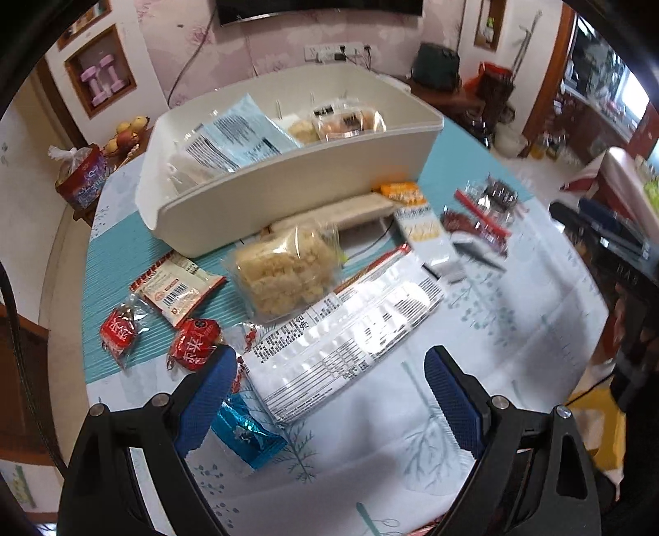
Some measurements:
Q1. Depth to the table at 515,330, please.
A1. 203 mm

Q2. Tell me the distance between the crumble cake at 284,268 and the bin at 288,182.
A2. 85 mm

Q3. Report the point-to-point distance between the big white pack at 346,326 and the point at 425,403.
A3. 95 mm

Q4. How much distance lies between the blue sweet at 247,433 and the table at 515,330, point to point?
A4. 265 mm

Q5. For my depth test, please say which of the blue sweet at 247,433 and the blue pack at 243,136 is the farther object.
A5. The blue pack

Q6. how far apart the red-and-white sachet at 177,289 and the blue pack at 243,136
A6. 179 mm

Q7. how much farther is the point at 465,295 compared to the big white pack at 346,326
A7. 30 mm

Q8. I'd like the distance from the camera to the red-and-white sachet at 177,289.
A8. 212 mm

